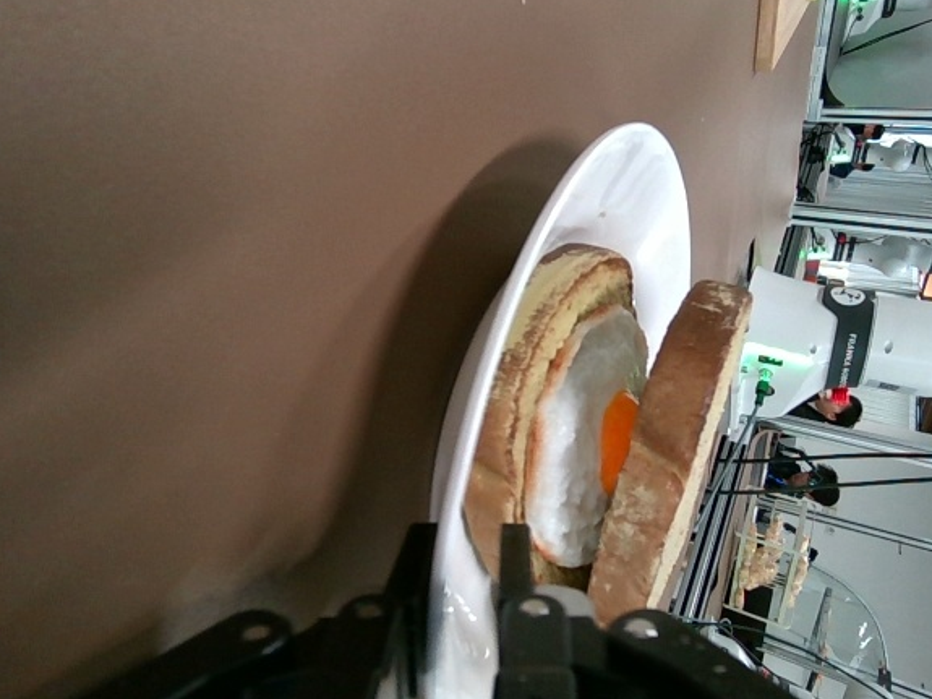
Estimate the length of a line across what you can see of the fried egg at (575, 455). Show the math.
True size ≈ 8.5 cm
Opposite edges: (552, 560), (610, 307)
Size in the image = √((610 - 552)² + (560 - 307)²) = 260 px
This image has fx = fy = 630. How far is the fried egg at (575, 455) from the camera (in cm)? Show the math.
Depth = focal length × true size / size in the image = 630 × 8.5 / 260 = 20.6 cm
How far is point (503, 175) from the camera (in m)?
0.190
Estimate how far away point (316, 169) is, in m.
0.123
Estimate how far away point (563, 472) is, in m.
0.191
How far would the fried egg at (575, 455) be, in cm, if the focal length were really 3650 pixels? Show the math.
Depth = focal length × true size / size in the image = 3650 × 8.5 / 260 = 119.3 cm
